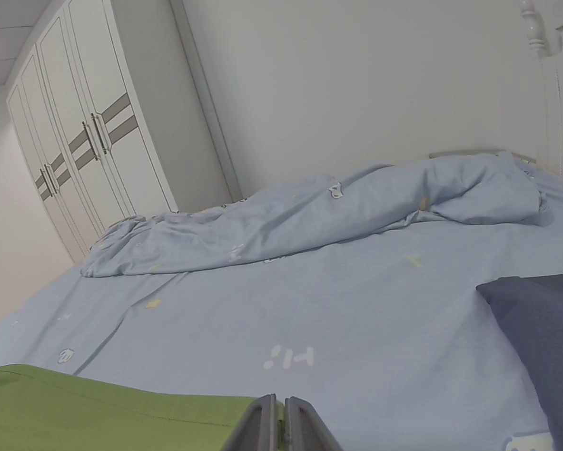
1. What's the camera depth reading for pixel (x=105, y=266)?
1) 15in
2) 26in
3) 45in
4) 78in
2
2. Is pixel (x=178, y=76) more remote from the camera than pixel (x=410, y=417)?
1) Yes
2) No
1
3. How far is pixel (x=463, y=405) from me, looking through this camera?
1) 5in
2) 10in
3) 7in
1
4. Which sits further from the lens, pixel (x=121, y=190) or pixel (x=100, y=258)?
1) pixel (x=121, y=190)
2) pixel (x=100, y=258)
1
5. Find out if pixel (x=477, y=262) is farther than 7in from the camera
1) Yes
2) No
1
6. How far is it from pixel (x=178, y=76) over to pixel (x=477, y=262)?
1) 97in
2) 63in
2
